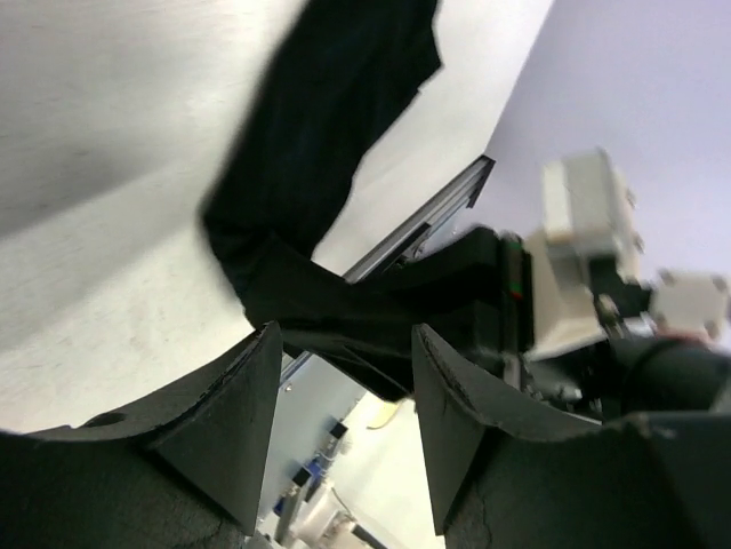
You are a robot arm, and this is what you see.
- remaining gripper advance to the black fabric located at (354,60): 147mm.
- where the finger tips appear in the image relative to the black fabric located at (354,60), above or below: Below.
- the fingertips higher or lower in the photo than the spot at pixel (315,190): Lower.
